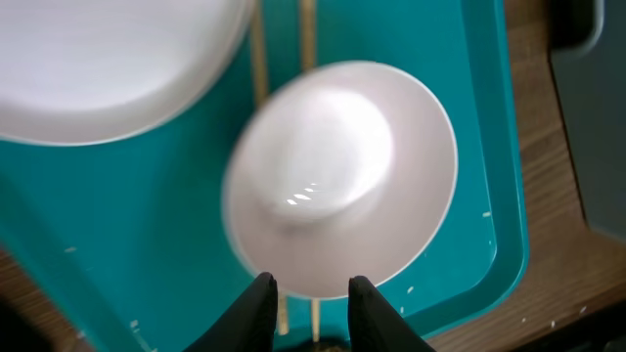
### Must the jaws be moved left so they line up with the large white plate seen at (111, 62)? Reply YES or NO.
YES

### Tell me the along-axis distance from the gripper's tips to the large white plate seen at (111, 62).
9.8 centimetres

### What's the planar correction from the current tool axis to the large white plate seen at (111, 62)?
left: 10.2 centimetres; up: 5.4 centimetres

